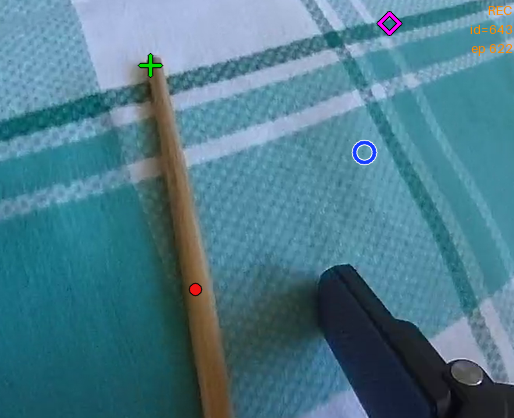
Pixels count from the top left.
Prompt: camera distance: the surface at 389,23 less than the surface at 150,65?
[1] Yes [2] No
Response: [2]

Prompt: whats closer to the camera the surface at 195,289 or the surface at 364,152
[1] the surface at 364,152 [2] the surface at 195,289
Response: [2]

